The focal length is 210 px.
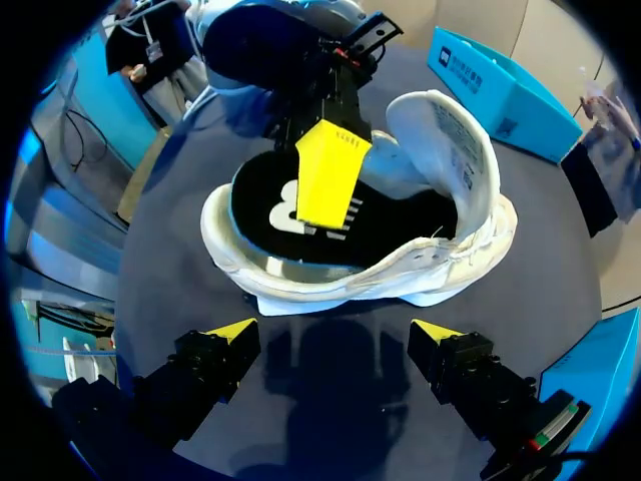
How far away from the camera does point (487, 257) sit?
148 millimetres

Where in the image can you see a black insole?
[386, 226]

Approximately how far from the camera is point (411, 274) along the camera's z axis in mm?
113

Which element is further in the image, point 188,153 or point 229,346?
point 188,153

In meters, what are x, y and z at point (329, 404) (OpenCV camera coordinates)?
(-0.005, 0.149, 0.159)

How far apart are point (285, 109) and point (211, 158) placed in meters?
0.230

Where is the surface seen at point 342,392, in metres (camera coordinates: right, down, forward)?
(0.007, 0.136, 0.163)

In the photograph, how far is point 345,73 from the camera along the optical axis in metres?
0.081

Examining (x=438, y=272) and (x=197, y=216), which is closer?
(x=438, y=272)

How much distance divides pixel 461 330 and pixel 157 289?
363 millimetres

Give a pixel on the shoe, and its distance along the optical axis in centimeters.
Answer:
(401, 272), 10.6 centimeters

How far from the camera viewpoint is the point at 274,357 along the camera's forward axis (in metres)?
0.176

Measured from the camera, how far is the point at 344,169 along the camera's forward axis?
79mm

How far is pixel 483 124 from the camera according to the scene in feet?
0.896

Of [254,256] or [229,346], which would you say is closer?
[229,346]

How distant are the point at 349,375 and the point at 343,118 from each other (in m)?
0.196

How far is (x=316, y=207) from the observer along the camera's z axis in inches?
3.23

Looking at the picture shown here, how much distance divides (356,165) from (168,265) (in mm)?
264

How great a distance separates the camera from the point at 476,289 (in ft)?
0.628
